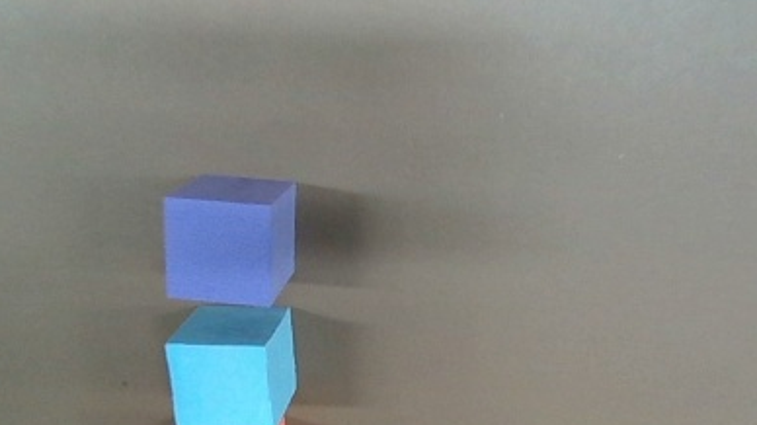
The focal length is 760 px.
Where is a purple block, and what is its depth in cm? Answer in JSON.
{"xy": [227, 223], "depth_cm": 41.8}
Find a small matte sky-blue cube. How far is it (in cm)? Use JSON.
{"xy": [231, 353], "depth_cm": 44.3}
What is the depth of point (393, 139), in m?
0.457
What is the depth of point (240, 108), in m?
0.460
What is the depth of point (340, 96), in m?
0.453
